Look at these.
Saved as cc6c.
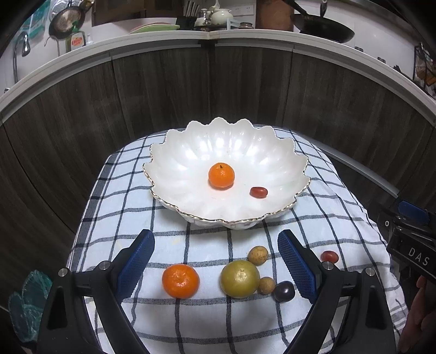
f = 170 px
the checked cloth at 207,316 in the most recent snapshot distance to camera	15 cm.
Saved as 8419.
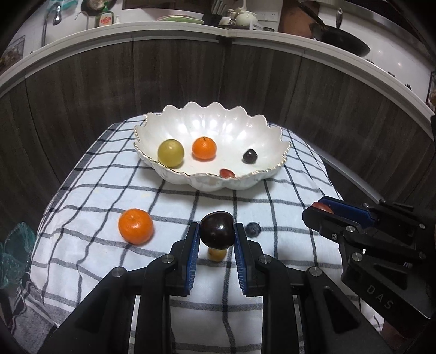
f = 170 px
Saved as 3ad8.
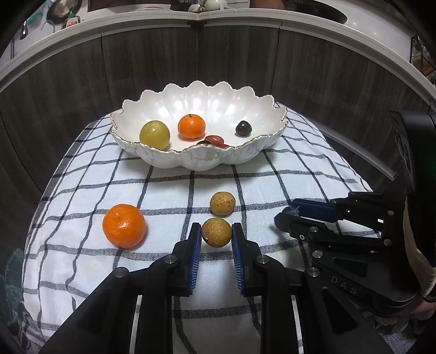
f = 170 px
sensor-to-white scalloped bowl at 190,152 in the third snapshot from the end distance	36 cm.
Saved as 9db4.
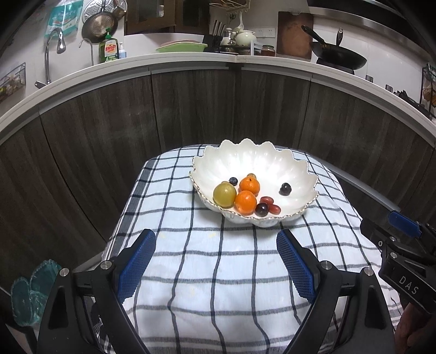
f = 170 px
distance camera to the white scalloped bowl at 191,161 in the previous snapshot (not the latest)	17 cm.
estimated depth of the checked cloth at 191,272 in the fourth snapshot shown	24 cm.
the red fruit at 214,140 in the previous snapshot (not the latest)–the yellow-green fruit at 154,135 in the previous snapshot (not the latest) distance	9 cm.
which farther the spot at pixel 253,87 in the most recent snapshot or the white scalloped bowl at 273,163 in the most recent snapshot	The spot at pixel 253,87 in the most recent snapshot.
